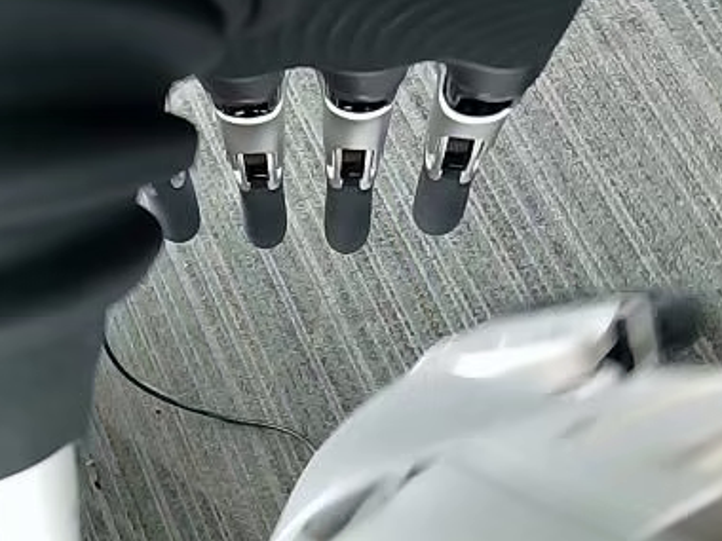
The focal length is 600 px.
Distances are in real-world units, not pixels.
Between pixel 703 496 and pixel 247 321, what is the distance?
1.727 ft

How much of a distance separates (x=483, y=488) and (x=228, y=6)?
0.658 ft

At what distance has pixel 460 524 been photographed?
0.663 feet

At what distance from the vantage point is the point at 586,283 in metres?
0.590

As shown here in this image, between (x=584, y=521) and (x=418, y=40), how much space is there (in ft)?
0.574

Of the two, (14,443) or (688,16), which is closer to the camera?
(14,443)

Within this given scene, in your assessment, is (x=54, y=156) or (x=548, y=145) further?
(x=548, y=145)

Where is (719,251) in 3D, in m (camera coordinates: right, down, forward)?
(0.317, -0.015, 0.577)

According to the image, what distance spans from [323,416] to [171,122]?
23.53 inches

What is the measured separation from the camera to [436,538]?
0.196 meters

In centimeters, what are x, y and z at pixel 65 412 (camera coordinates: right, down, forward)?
(-3.4, 1.6, 6.4)

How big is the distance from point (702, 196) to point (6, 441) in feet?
2.084

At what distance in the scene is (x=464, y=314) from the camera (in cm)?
61.3

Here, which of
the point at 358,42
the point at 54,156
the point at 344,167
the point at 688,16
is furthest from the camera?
the point at 688,16

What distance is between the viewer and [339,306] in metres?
0.650

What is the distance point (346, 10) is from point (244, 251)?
0.632 m

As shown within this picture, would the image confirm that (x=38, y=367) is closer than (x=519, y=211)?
Yes

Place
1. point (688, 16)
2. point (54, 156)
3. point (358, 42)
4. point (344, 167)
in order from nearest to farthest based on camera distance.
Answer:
point (54, 156) < point (358, 42) < point (344, 167) < point (688, 16)

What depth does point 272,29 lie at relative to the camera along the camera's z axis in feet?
0.241

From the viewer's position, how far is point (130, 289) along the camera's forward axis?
0.063m

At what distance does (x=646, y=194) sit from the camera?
0.596 metres

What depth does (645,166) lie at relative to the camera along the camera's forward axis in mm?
601

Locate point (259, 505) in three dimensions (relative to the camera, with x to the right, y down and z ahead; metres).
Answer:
(-0.113, 0.263, 0.642)
